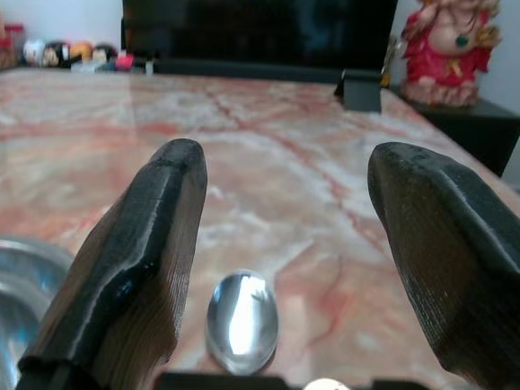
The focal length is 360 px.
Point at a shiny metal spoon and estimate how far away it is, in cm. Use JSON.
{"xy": [237, 350], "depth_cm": 19.5}
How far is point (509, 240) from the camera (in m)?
0.058
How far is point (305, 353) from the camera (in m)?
0.201
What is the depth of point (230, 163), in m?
0.429
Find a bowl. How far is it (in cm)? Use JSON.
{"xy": [4, 282], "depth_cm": 17.6}
